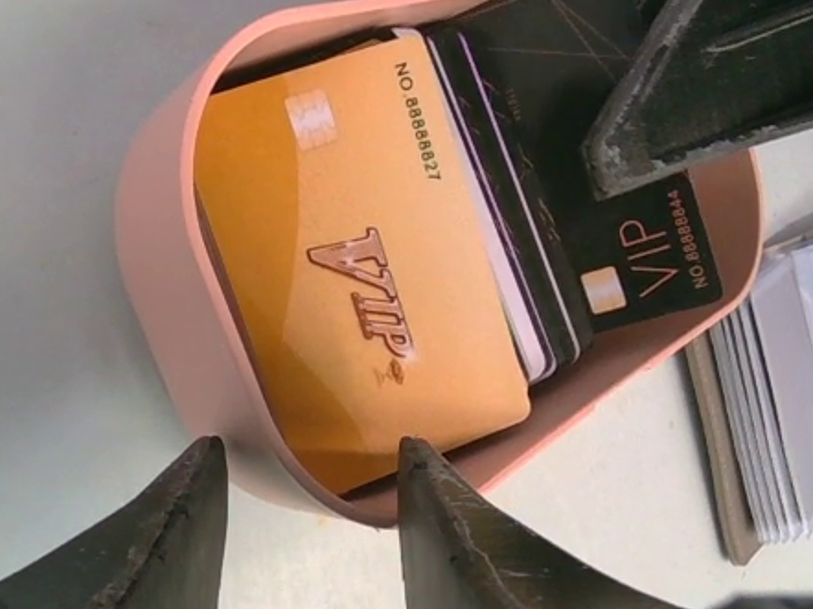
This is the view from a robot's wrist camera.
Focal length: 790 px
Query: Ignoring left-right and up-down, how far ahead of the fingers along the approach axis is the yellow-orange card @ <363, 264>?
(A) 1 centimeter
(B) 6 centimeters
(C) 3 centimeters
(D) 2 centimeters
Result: C
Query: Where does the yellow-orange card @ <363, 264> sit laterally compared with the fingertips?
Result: 1 centimeter right
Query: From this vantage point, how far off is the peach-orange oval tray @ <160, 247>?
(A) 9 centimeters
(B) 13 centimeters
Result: B
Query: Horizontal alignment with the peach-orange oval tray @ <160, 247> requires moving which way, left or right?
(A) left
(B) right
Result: A
